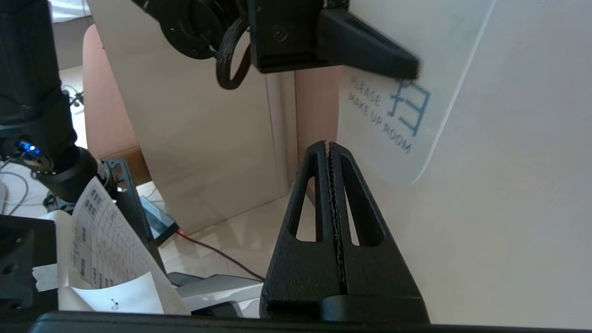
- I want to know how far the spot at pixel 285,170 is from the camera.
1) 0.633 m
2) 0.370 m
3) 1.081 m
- 3) 1.081 m
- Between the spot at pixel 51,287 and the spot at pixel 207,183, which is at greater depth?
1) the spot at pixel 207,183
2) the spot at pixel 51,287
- 1) the spot at pixel 207,183
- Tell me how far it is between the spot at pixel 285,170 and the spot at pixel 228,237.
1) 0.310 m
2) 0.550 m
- 1) 0.310 m
